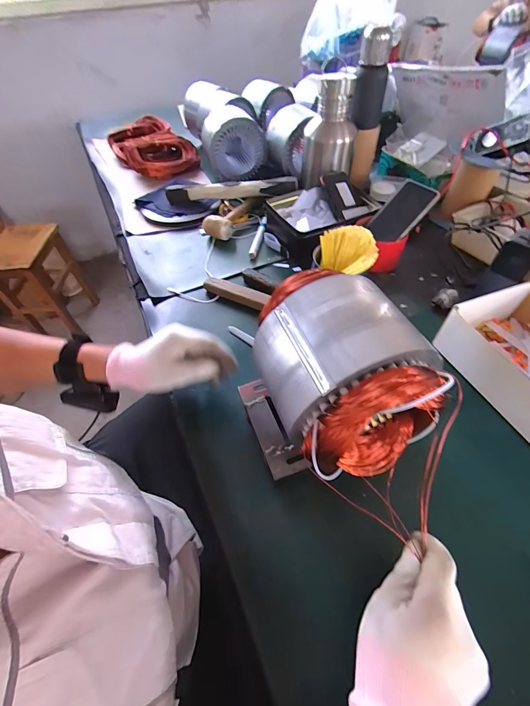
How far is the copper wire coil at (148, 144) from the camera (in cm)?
94.3
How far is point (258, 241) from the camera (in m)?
0.663
